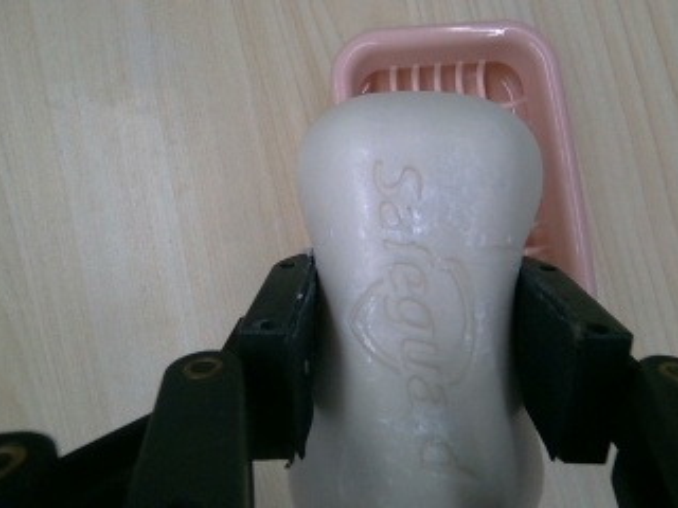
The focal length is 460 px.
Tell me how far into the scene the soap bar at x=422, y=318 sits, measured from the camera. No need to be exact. 68 mm
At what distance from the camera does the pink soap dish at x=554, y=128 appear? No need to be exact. 160 mm
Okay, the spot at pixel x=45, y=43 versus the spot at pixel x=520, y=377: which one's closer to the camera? the spot at pixel x=520, y=377
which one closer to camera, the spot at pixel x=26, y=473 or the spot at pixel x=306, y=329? the spot at pixel x=26, y=473
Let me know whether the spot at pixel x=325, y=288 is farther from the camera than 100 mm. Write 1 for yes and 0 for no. 0
